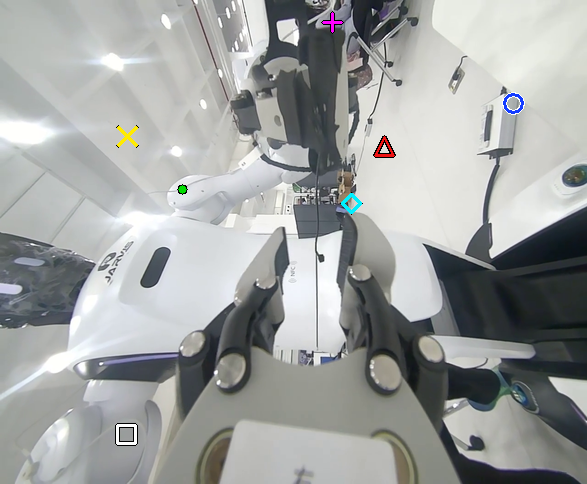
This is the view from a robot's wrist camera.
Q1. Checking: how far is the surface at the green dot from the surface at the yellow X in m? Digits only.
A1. 4.64

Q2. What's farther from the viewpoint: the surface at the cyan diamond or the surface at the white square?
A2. surface at the cyan diamond

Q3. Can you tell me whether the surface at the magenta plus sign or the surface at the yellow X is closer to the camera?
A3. surface at the magenta plus sign

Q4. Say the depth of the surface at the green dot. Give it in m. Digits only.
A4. 0.49

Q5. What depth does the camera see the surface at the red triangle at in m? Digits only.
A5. 2.71

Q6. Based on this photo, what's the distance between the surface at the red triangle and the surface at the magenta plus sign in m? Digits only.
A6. 1.41

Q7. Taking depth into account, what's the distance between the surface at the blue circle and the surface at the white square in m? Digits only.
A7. 1.60

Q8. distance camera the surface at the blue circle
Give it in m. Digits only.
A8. 0.93

